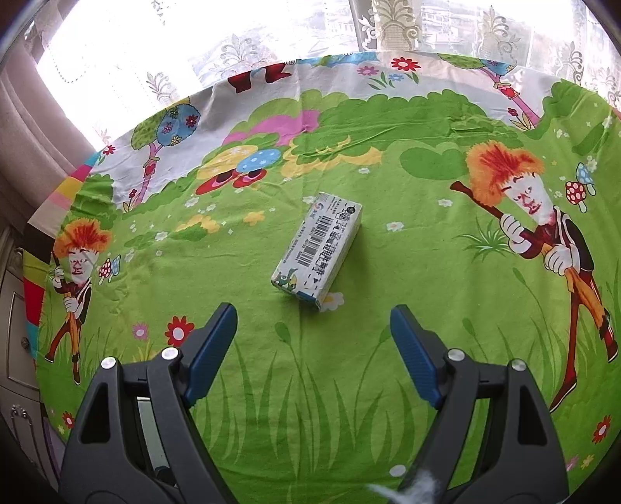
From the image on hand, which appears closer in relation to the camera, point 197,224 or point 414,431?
point 414,431

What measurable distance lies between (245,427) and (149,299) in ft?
0.507

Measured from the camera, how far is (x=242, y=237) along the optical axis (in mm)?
204

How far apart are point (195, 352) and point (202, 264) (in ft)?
0.464

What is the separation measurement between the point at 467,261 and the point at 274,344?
0.479 feet

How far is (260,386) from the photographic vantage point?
13.3 cm

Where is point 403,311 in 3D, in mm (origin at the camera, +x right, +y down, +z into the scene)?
(42, 34, 104)

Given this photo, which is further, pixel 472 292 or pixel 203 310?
pixel 203 310

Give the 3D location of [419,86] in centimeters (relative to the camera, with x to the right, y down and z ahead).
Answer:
(14.5, -21.3, 25.6)

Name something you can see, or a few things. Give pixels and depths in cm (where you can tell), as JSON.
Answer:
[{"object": "pale cabinet", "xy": [16, 310]}, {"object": "small white carton", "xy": [318, 250], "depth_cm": 14.8}]

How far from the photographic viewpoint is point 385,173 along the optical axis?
0.675ft

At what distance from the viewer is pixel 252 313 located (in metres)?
0.163

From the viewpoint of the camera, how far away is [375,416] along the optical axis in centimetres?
10.8

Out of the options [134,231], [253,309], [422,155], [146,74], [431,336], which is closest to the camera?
[431,336]

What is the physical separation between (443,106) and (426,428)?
1.087 ft

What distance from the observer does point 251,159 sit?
26.9 cm

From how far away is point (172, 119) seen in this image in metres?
0.344

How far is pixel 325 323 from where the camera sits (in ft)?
0.484
